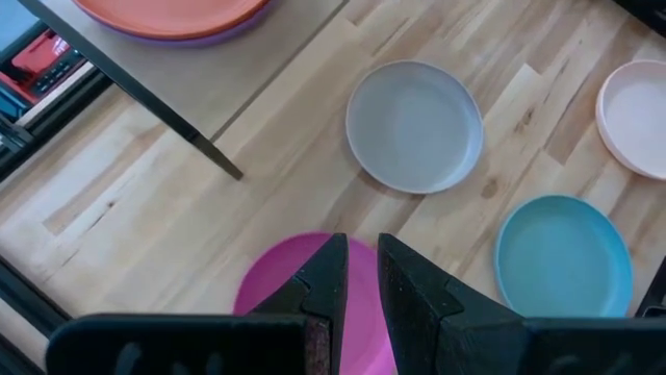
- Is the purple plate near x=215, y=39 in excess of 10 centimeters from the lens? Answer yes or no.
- Yes
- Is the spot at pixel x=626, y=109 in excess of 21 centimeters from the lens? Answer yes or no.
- Yes
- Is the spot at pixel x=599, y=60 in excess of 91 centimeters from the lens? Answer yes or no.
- No
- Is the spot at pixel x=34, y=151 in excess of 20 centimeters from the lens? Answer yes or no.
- Yes
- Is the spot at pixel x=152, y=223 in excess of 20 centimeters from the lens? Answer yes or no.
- Yes
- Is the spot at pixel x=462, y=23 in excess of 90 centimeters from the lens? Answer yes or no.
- No
